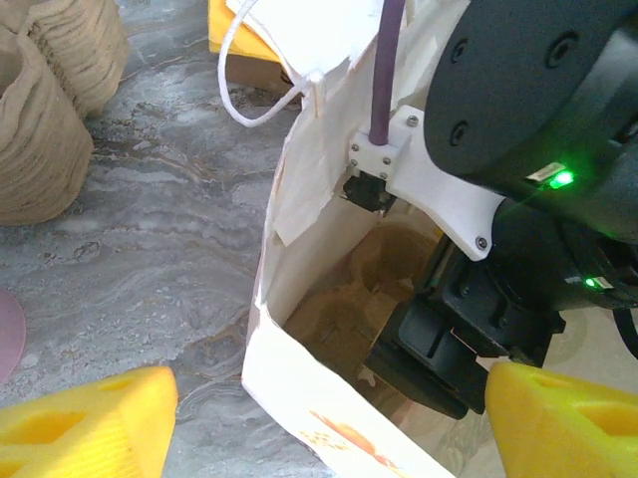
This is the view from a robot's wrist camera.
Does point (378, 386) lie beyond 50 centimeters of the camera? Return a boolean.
False
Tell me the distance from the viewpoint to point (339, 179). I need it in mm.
Estimated at 181 millimeters.
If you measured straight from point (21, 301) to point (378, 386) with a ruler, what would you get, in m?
I get 0.301 meters.
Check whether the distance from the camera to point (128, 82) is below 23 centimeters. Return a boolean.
False
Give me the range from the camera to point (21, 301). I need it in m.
Roughly 0.310 meters.
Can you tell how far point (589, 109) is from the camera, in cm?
It's 6.6 centimeters away.
